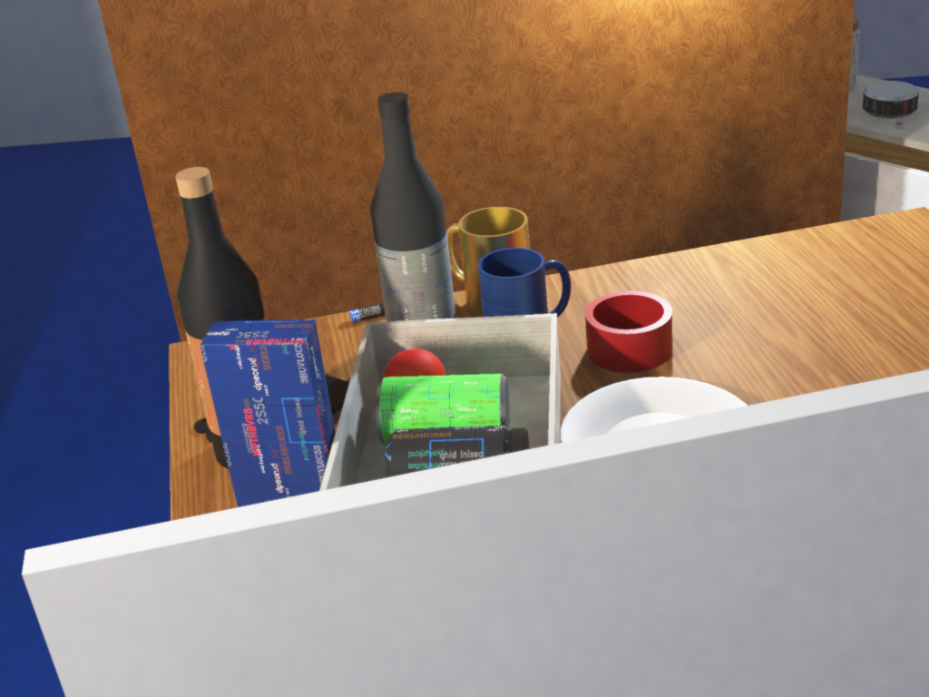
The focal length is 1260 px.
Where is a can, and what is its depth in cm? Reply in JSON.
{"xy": [441, 402], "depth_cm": 117.4}
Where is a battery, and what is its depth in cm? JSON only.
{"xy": [366, 313], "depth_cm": 147.5}
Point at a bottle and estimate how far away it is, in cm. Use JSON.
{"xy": [409, 225], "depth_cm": 127.5}
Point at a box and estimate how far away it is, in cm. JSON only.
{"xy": [270, 406], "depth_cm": 111.4}
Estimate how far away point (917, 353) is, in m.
1.311
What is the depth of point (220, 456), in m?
1.247
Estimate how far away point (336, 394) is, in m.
1.334
